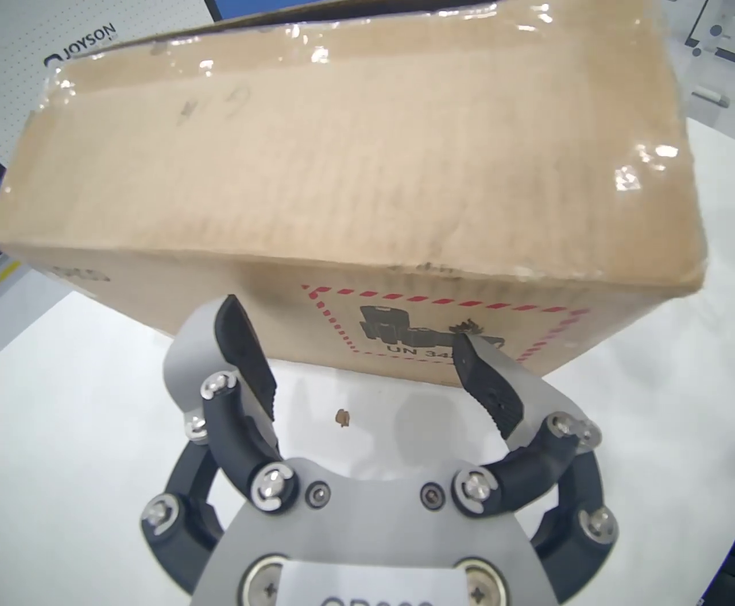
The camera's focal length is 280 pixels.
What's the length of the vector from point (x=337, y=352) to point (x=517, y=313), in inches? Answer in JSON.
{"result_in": 4.7}
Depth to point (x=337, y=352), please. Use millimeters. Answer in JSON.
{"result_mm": 182}
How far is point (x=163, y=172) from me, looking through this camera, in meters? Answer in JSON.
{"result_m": 0.103}
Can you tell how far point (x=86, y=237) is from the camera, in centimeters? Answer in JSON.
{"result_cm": 10.1}
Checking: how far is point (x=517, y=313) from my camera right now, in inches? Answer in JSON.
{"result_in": 3.6}
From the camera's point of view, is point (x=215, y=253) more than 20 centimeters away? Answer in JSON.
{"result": false}
